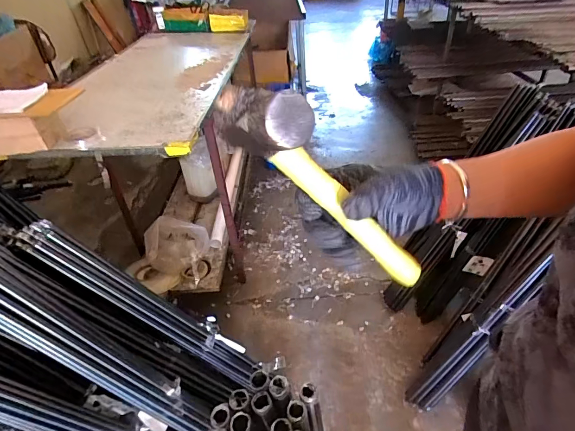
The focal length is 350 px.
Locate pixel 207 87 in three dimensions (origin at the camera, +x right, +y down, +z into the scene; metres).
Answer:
(-0.285, -0.463, 1.314)

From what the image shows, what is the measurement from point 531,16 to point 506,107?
756 millimetres

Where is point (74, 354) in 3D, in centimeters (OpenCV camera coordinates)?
(-43.0, 28.4, 76.0)

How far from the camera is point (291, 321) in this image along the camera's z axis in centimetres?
147.3

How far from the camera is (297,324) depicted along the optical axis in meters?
1.463

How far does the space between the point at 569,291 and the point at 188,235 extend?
4.404ft

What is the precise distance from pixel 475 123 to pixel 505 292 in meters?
0.956

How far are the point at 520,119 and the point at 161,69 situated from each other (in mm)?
1338

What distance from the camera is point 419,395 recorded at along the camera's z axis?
111.5cm

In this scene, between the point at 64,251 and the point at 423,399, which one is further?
the point at 423,399

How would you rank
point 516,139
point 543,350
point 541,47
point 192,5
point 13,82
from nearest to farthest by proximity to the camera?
1. point 543,350
2. point 516,139
3. point 541,47
4. point 192,5
5. point 13,82

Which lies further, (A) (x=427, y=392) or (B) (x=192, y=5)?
(B) (x=192, y=5)

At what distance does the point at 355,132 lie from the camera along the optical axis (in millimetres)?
2818

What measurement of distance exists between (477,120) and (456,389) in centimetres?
119.2

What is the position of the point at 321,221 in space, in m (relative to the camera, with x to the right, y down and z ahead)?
(0.031, 0.005, 0.313)

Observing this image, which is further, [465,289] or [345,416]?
[465,289]

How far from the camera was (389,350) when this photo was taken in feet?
4.429

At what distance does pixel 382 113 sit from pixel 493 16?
119.3 centimetres

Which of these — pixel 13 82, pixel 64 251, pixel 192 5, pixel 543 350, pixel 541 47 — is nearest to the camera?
pixel 543 350

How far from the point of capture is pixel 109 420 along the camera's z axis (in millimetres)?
828

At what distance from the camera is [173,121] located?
3.532ft

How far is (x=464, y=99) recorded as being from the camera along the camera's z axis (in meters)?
1.705

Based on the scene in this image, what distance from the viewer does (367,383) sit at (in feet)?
4.118
